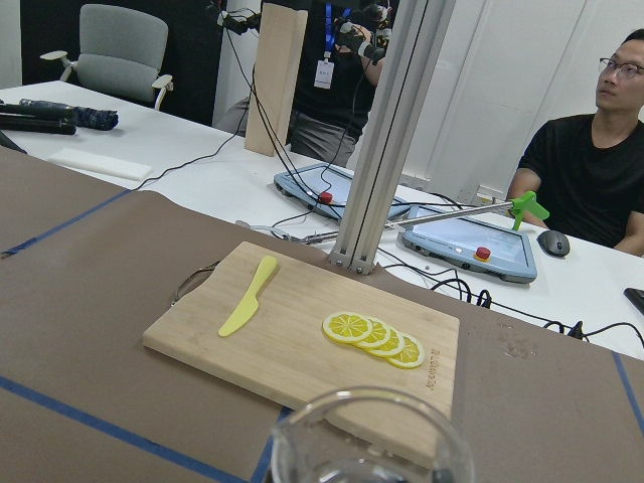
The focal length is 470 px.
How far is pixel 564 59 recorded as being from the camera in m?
2.157

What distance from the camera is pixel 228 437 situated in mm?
428

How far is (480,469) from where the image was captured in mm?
454

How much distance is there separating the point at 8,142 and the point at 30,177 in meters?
0.365

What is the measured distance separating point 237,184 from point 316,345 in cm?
68.8

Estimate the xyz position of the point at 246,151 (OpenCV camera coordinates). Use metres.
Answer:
(-0.222, -0.255, 1.341)

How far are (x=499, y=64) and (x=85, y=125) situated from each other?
1870 millimetres

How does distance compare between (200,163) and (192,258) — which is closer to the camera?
(192,258)

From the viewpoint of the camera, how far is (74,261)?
599 millimetres

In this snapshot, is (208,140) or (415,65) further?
(208,140)

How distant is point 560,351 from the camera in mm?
648

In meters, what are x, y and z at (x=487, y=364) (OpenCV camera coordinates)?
(0.209, 0.159, 0.592)

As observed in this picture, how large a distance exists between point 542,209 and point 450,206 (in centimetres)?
23.7

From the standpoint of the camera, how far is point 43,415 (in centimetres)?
40.8

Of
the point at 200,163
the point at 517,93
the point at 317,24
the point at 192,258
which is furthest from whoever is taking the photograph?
the point at 517,93

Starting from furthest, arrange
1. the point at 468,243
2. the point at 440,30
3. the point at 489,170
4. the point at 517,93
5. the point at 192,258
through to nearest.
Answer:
1. the point at 489,170
2. the point at 517,93
3. the point at 468,243
4. the point at 192,258
5. the point at 440,30

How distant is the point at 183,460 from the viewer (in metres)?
0.400

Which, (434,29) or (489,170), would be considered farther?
(489,170)

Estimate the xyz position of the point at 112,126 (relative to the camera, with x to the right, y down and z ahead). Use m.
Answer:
(-0.571, -0.308, 1.258)

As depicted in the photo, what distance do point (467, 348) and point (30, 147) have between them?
1.051 metres

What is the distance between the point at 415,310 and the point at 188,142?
3.033 ft

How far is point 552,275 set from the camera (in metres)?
1.068

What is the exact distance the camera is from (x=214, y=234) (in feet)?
2.368
